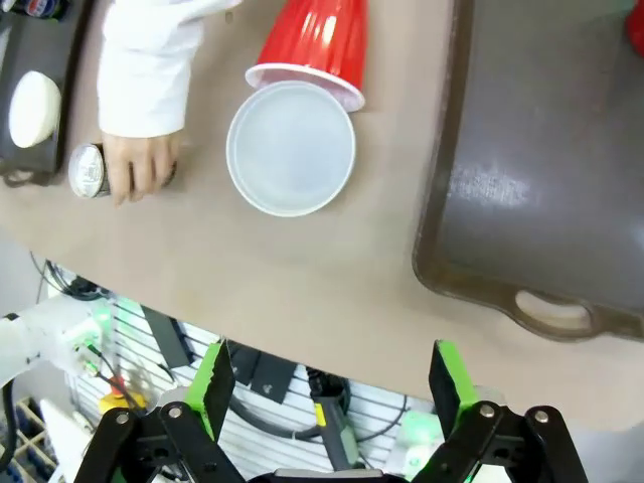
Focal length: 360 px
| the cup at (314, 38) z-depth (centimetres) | 23.7 |
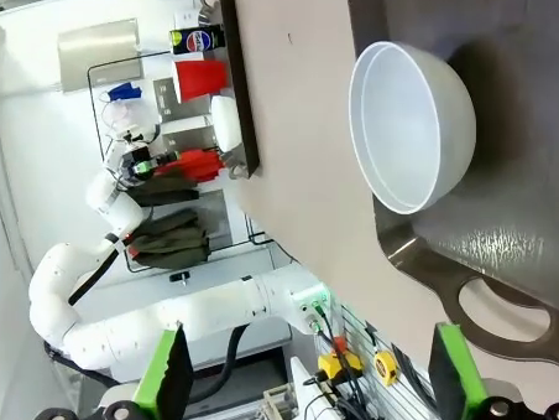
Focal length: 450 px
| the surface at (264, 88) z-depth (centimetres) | 72.3 |
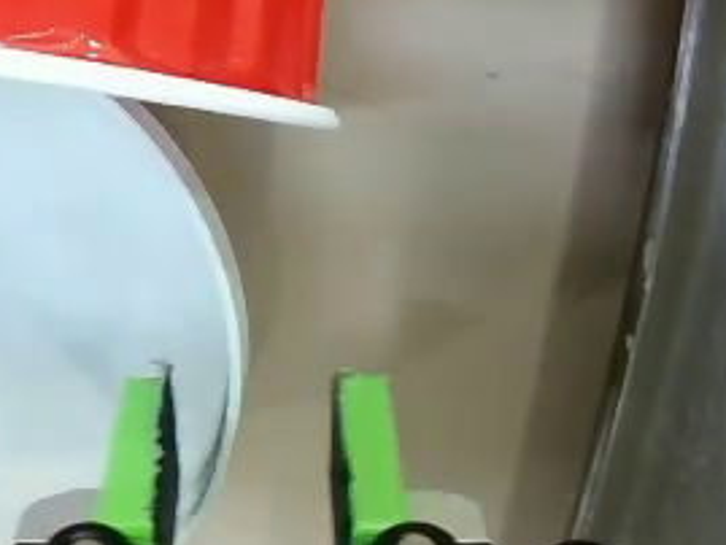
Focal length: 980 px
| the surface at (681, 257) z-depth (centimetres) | 18.3 |
